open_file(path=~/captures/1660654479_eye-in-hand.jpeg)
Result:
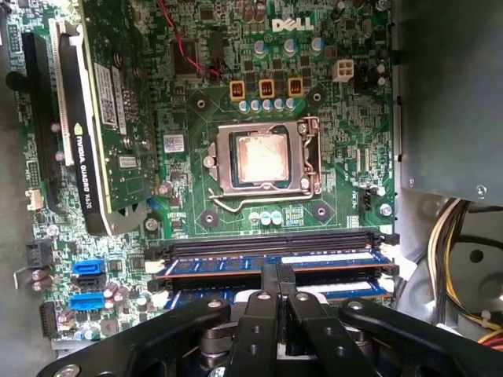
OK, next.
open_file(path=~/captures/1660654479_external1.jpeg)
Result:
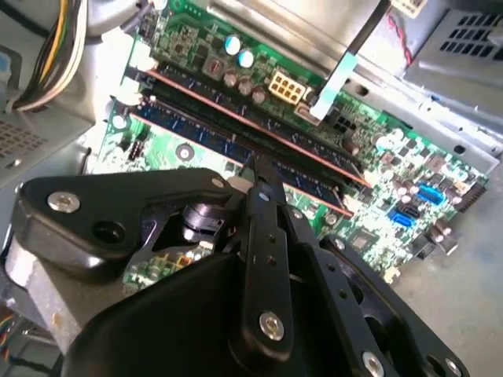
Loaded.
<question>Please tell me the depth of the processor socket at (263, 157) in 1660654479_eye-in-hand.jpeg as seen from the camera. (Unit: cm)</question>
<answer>approximately 19.9 cm</answer>
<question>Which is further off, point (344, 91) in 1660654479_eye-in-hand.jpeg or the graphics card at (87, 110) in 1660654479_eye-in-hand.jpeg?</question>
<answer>point (344, 91) in 1660654479_eye-in-hand.jpeg</answer>
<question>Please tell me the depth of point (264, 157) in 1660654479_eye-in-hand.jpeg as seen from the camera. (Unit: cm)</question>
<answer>approximately 19.9 cm</answer>
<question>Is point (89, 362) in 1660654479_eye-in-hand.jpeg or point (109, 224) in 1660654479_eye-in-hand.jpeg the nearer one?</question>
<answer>point (89, 362) in 1660654479_eye-in-hand.jpeg</answer>
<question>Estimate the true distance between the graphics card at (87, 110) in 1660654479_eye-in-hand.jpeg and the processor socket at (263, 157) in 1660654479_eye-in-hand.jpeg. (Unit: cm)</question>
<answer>approximately 10.4 cm</answer>
